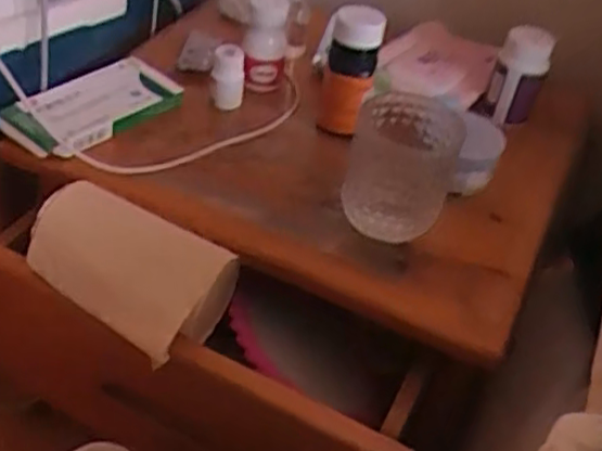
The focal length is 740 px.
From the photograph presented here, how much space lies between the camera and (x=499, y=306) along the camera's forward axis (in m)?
0.52

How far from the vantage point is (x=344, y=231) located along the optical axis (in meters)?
0.57

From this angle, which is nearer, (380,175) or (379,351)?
(380,175)

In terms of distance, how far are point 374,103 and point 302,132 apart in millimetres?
133

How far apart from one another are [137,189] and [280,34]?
196 mm

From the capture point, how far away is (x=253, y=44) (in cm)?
63.8

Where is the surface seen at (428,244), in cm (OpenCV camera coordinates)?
(9.3, 1.4, 54.6)

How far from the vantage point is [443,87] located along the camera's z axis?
679 mm

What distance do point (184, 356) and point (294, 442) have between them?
0.09 m

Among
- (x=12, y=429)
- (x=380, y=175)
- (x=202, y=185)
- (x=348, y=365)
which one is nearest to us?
(x=380, y=175)

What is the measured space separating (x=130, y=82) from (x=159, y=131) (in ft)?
0.16

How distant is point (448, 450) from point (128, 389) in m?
0.26

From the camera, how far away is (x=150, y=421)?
556 millimetres

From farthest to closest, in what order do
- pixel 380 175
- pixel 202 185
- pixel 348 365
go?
pixel 348 365
pixel 202 185
pixel 380 175

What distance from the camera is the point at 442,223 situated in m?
0.57

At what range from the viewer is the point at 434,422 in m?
0.59

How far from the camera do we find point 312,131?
64.5cm

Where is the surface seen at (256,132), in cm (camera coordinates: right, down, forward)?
(-3.7, -7.7, 62.0)

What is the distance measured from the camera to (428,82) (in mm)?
672

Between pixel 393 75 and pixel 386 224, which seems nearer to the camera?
pixel 386 224

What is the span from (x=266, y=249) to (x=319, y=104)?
0.17 m

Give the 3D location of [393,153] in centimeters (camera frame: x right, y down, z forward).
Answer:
(6.3, -4.9, 51.1)

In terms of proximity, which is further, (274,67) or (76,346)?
(274,67)
